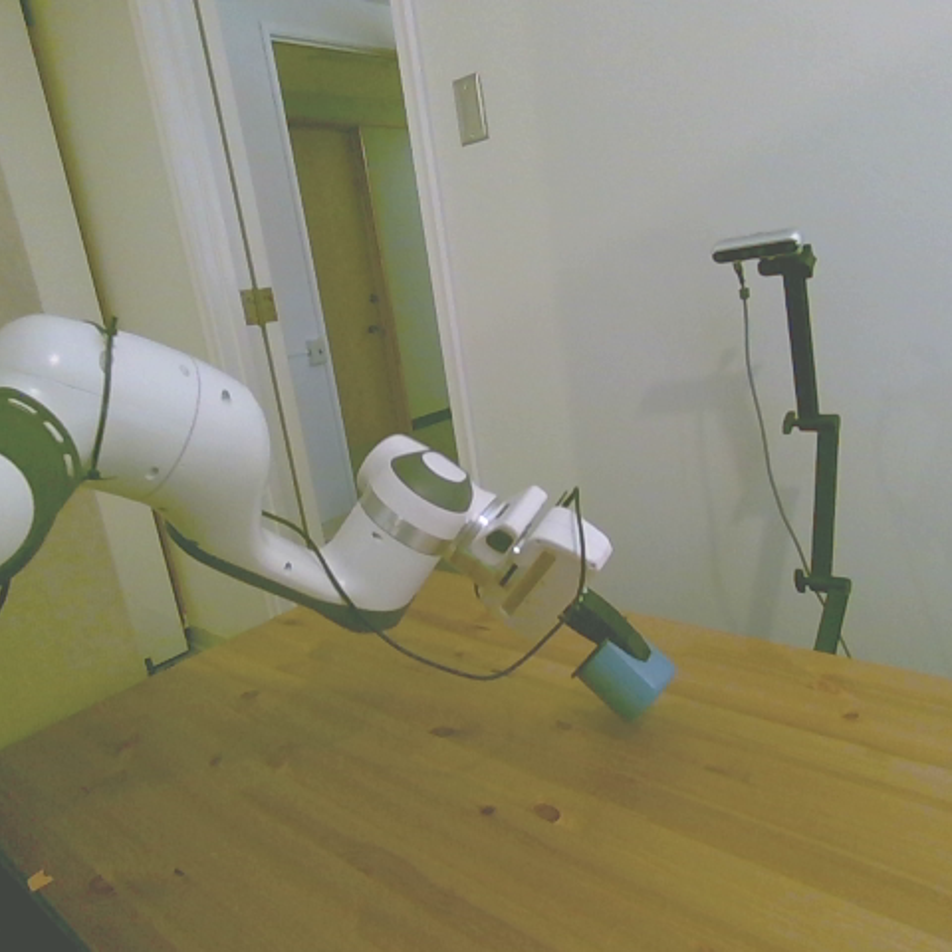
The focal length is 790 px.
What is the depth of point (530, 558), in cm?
77.5
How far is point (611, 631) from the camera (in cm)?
79.3
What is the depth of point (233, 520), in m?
0.592
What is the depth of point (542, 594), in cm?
80.3
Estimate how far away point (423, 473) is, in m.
0.703
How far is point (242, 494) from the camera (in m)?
0.580
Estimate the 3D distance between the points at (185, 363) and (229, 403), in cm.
3.9
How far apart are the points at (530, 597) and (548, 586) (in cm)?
3.8
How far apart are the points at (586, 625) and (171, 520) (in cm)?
41.9
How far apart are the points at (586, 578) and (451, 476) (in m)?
0.162
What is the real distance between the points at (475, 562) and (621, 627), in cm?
16.5
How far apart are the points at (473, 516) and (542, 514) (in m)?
0.070
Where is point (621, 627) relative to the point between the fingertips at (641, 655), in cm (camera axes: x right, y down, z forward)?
-2.2, -3.0, -0.8
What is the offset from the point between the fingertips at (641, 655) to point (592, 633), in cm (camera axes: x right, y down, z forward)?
-5.1, -2.2, 0.4
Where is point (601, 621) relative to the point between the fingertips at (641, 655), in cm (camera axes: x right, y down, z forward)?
-4.3, -3.8, -1.7
